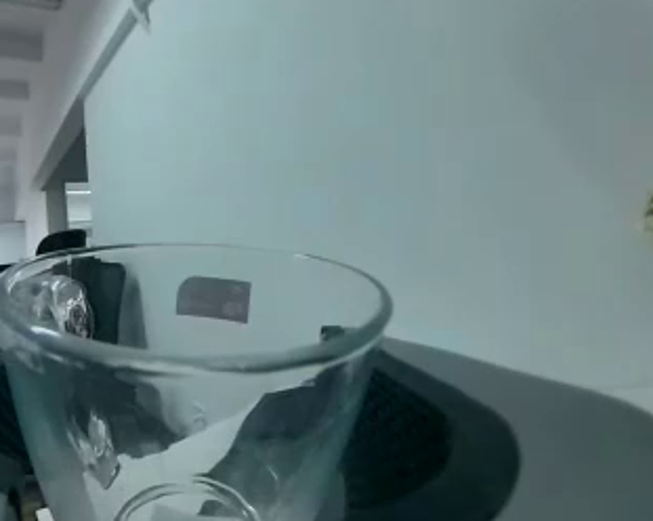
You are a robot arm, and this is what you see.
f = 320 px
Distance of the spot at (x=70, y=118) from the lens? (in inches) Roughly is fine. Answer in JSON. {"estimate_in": 64}
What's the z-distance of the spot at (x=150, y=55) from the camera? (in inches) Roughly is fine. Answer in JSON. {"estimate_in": 37}
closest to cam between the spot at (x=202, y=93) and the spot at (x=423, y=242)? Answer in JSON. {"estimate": "spot at (x=423, y=242)"}
